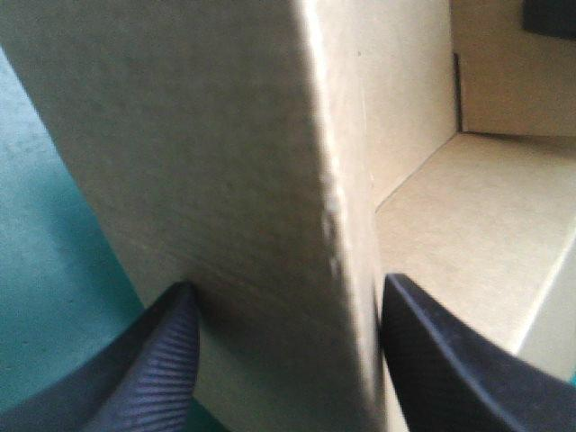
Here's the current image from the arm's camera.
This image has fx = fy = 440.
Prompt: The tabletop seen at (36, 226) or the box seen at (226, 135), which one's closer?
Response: box

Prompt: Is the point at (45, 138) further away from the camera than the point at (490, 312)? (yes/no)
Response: Yes

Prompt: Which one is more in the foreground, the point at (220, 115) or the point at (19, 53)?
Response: point at (220, 115)

